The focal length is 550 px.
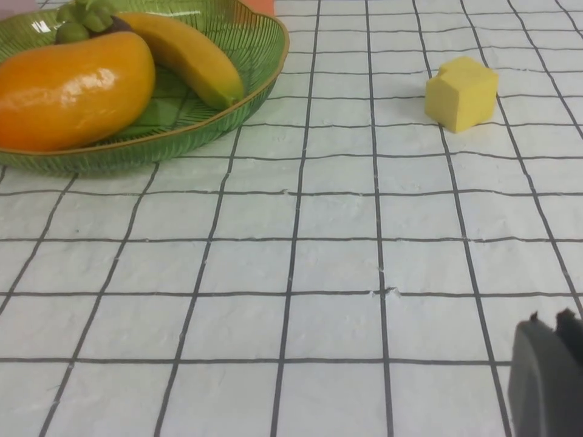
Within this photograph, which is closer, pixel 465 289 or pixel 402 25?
pixel 465 289

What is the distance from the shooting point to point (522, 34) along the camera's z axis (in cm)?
49.4

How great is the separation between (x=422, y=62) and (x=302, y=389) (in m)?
0.324

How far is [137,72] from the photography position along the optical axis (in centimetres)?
37.8

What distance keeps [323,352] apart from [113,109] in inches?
8.64

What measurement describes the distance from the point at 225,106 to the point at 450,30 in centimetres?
24.3

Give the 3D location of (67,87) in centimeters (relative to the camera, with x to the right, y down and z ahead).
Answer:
(-13.7, -8.1, 35.6)

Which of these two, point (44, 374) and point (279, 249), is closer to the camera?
point (44, 374)

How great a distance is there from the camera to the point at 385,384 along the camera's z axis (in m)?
0.239

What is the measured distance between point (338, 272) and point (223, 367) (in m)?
0.078

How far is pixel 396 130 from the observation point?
1.280 ft

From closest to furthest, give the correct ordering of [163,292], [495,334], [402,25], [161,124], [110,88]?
[495,334] → [163,292] → [110,88] → [161,124] → [402,25]

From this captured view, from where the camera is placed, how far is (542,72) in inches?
17.34

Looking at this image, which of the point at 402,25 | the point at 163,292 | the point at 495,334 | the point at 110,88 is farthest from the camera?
the point at 402,25

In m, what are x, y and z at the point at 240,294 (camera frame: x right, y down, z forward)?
(-0.026, 0.039, 0.284)

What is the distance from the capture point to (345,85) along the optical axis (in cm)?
44.2

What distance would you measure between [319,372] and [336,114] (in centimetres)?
22.2

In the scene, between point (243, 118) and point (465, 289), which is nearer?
point (465, 289)

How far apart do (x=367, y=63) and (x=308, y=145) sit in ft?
0.424

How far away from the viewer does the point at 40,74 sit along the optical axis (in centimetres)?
35.4

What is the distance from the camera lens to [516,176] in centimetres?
34.2

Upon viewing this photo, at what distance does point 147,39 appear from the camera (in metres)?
0.446

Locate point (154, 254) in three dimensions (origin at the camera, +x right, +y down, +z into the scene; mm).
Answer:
(-75, 20, 312)
